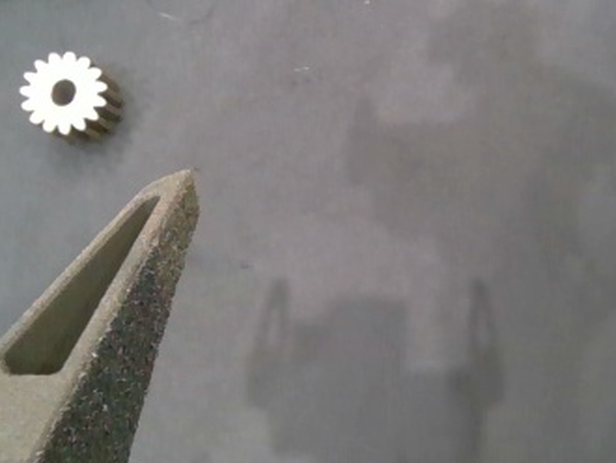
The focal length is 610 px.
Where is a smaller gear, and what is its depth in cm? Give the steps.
Location: (70, 92)
Edge pixels: (71, 53), (71, 137)
Apparent size = 137 - 53 = 84 px
True size ≈ 4.3 cm
Distance from the camera = focal length · true size / apparent size = 610 · 4.3 / 84 = 31.2 cm
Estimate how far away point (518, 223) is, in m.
0.329
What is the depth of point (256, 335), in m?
0.319
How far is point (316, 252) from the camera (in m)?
0.324
